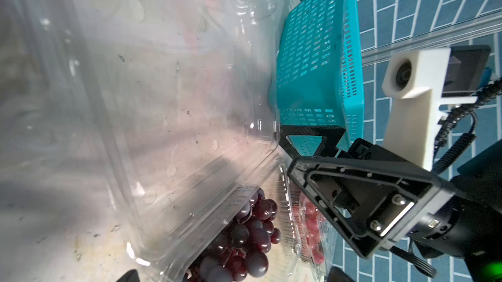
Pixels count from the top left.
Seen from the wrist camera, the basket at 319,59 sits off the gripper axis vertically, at 88 mm up.
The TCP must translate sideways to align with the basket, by 105 mm to the right.
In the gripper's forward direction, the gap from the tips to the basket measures 198 mm.
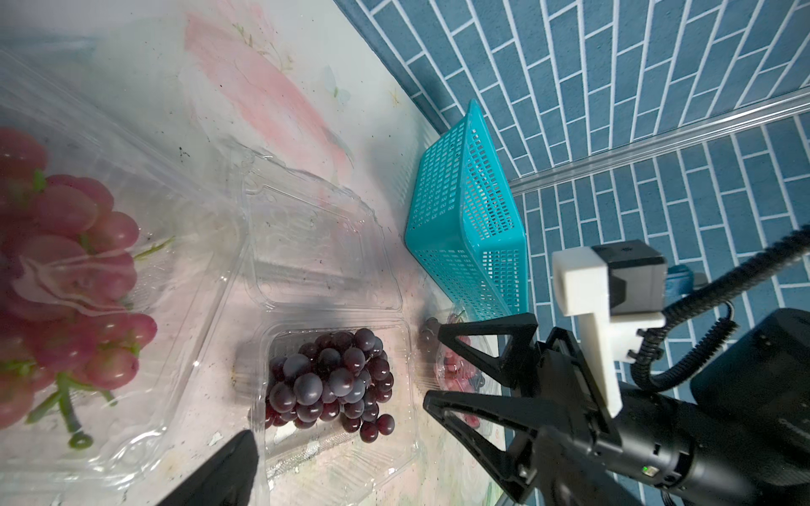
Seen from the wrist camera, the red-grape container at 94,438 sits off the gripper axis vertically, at 53 mm down.
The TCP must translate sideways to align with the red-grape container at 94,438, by 160 mm to the left.
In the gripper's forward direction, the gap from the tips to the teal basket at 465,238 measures 250 mm.
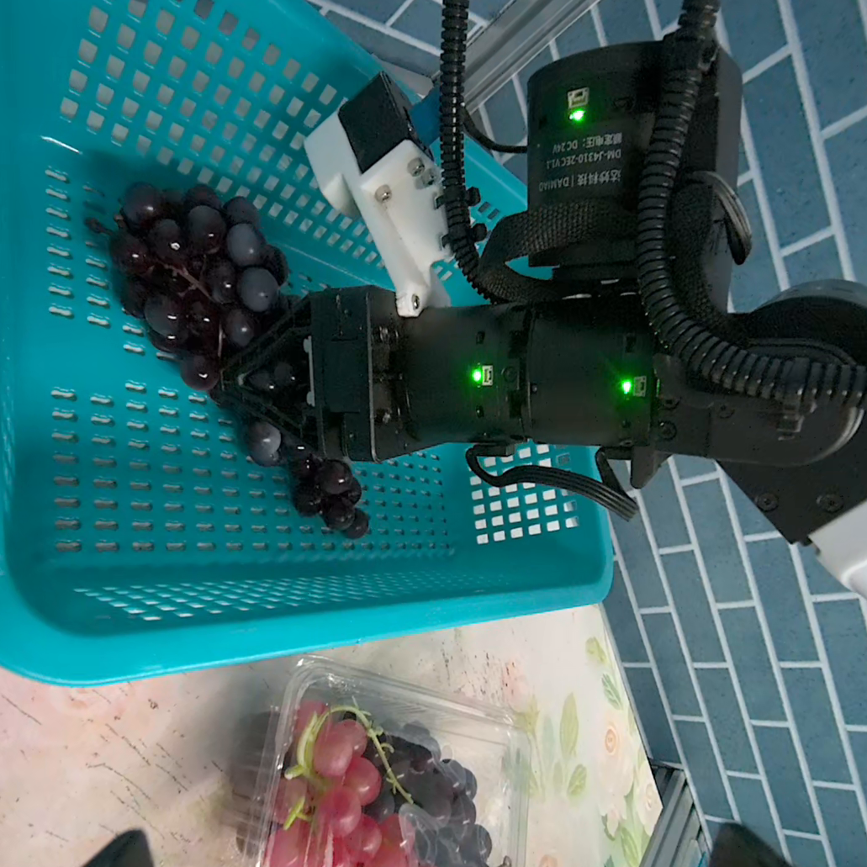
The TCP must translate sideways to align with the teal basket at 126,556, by 138 mm to the left.
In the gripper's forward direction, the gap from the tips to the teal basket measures 156 mm.
